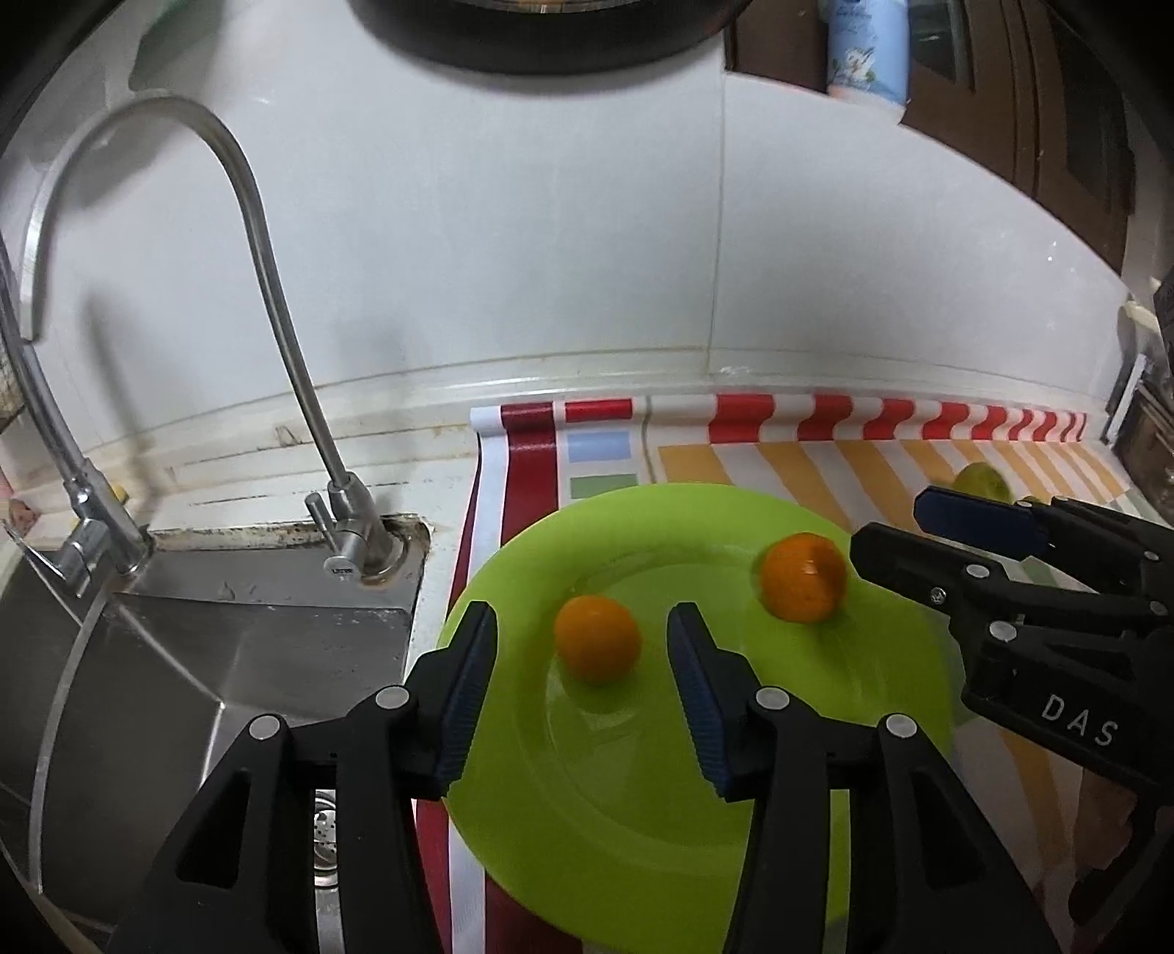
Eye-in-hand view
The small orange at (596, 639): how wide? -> 33 mm
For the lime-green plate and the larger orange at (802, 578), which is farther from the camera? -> the larger orange
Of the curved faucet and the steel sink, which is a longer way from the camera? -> the steel sink
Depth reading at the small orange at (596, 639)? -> 159 mm
